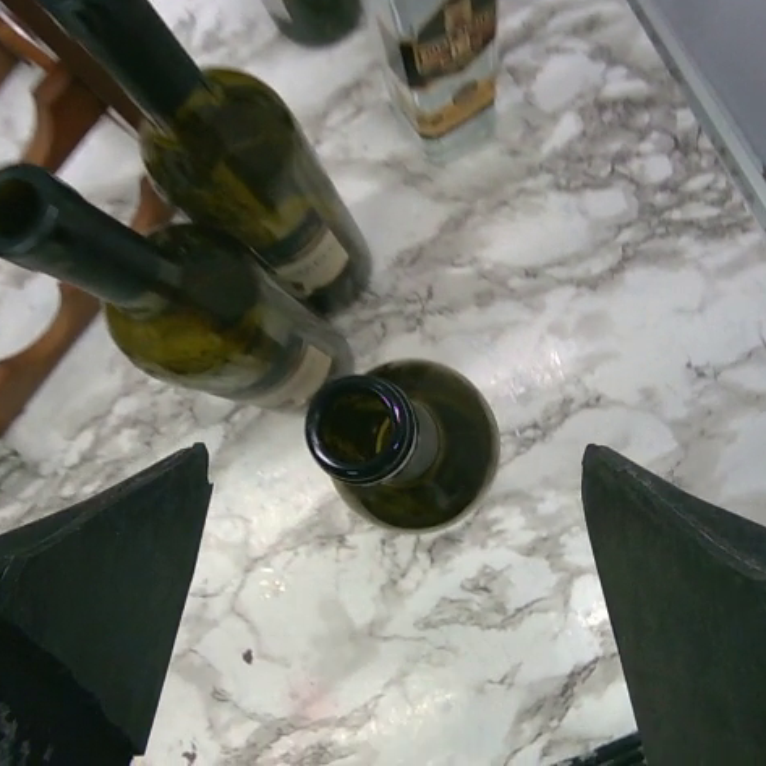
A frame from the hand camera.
the wine rack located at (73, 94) separation from fingertips - 342 millimeters
the wine bottle located at (227, 154) forward distance from tips along the gripper's pointing direction - 169 millimeters
side offset from the fingertips to the wine bottle located at (227, 154) - 75 millimeters to the left
